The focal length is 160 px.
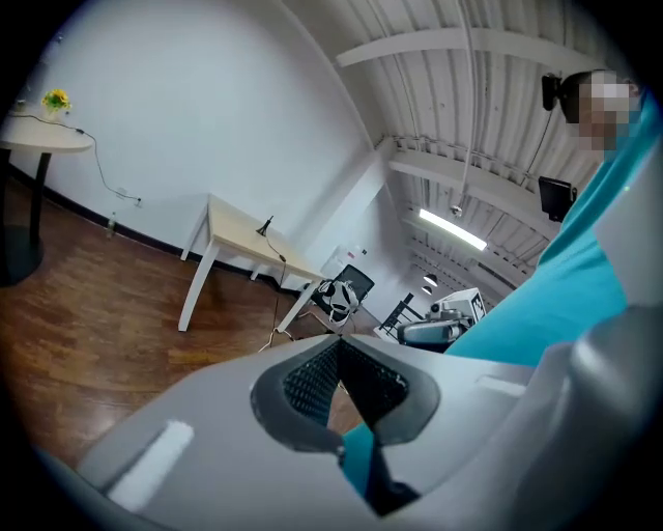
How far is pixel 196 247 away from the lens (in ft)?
4.710

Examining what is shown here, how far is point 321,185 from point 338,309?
1884 mm

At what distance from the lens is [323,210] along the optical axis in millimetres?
2538

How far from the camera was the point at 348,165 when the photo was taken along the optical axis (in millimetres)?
2461

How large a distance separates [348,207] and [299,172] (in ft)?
3.308

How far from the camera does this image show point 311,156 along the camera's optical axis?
1963 mm

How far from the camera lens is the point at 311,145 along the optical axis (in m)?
1.879

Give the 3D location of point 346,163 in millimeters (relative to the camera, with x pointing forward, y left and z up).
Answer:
(2416, -160, 1641)

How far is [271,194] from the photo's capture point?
1846 mm

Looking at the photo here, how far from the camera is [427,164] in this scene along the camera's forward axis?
2.357 m

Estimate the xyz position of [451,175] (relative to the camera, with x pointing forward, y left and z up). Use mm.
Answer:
(2123, -1940, 1426)

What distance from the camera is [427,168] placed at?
92.17 inches

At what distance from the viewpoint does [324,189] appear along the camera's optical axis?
2.383 metres

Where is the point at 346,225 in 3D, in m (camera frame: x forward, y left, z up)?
(2.770, -0.170, 0.613)
